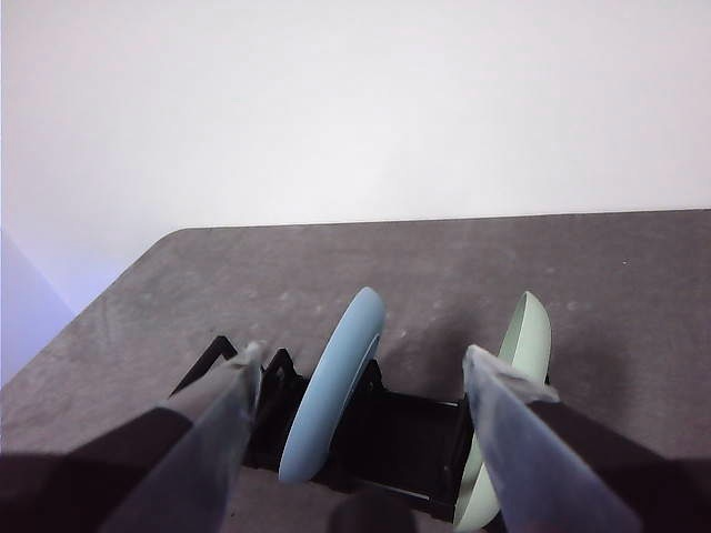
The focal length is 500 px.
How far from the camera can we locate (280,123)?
838mm

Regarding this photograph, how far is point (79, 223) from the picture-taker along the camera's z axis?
1203 mm

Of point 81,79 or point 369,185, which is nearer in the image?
point 369,185

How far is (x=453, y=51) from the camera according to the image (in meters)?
0.669

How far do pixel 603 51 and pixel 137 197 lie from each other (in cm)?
91.2

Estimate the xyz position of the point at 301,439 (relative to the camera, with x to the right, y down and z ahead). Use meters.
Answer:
(-0.049, 0.137, 0.394)

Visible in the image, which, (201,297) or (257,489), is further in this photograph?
(201,297)

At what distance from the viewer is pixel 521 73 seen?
65.6cm

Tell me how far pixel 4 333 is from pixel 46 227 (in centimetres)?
28.1

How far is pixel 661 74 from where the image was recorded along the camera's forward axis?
59.8 cm

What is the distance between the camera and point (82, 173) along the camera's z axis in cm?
108.2

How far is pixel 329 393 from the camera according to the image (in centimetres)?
39.6

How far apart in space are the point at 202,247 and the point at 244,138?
9.99 inches

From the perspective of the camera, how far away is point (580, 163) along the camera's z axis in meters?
0.702

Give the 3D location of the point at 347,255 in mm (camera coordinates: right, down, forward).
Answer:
(-29, -16, 837)

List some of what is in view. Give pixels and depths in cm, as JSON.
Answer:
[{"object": "green plate", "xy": [534, 343], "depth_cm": 34.9}, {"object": "rack", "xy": [389, 439], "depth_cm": 53.0}, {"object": "blue plate", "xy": [331, 401], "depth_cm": 40.0}]

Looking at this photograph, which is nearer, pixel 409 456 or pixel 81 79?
pixel 409 456

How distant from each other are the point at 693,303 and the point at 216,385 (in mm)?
602
